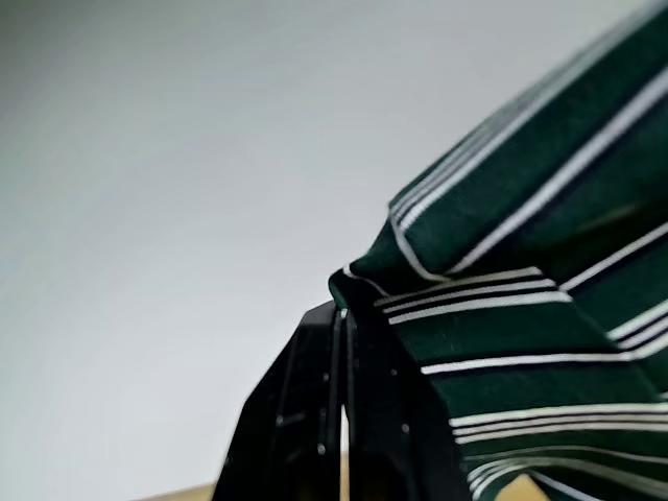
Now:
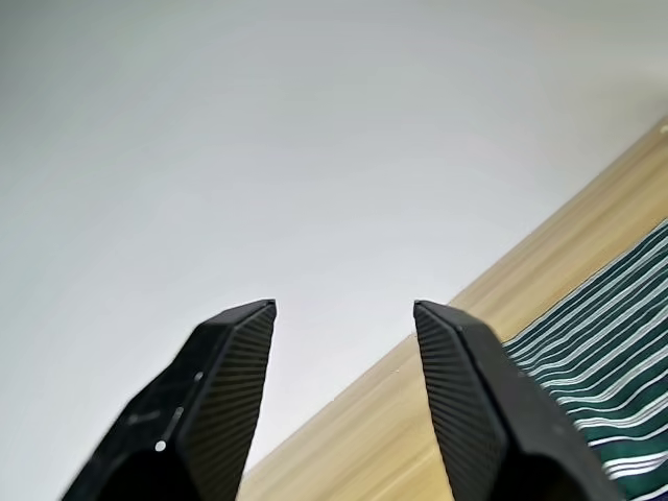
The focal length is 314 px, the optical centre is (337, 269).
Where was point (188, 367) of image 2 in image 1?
on the gripper
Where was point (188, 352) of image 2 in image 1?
on the gripper
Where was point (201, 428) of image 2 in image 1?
on the gripper
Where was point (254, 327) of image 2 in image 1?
on the gripper
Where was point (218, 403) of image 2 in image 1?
on the gripper
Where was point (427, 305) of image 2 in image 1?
on the gripper
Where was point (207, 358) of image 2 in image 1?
on the gripper
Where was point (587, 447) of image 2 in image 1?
on the gripper
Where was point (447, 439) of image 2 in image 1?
on the gripper
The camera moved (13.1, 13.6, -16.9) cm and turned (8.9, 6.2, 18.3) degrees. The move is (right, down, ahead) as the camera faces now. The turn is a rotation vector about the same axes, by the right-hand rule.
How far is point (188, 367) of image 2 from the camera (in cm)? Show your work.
Same point in image 1: it moves with the camera, so can't triangulate
Depth ≈ 6.2 cm
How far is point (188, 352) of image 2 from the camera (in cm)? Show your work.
Same point in image 1: it moves with the camera, so can't triangulate
Depth ≈ 6.5 cm
